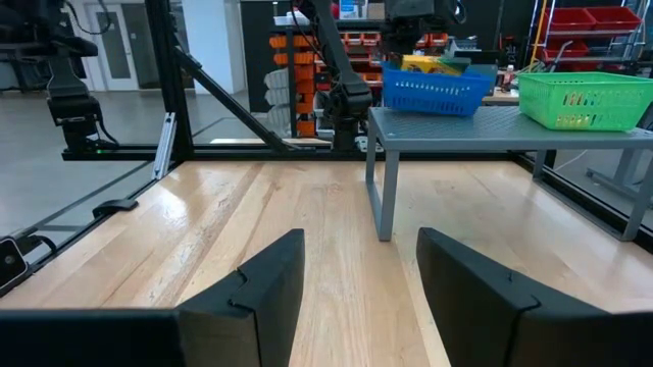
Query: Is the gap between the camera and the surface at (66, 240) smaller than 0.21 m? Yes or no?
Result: no
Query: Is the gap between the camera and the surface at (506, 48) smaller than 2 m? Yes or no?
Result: no
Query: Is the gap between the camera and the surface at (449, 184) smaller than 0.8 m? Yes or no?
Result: yes
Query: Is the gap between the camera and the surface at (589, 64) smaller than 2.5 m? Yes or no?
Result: no
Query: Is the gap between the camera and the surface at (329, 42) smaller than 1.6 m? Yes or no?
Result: yes
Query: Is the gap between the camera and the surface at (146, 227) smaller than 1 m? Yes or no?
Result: yes
